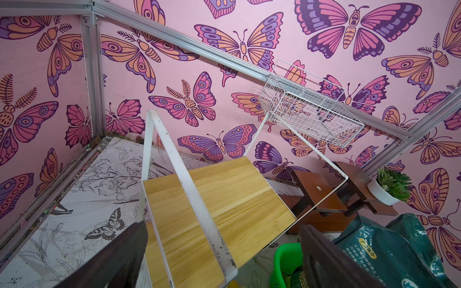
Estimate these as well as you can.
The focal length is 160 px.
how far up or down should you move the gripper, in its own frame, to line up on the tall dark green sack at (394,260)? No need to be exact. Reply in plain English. It's 0.18 m down.
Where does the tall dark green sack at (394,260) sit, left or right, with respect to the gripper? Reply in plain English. Right, that's it.
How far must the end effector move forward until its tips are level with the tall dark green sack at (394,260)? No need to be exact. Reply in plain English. 0.08 m forward.
